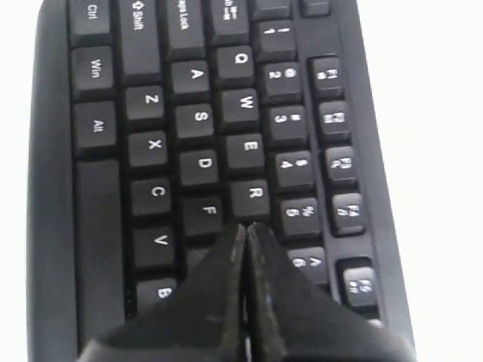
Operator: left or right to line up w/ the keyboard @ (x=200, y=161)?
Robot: left
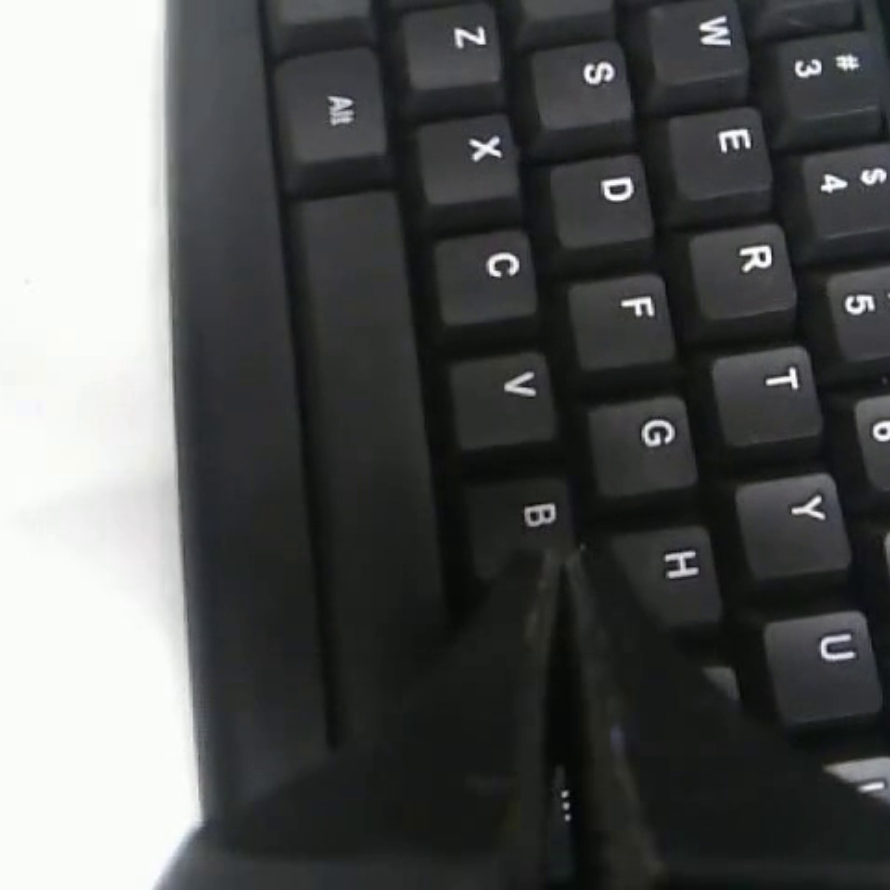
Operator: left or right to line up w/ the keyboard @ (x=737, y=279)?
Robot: right
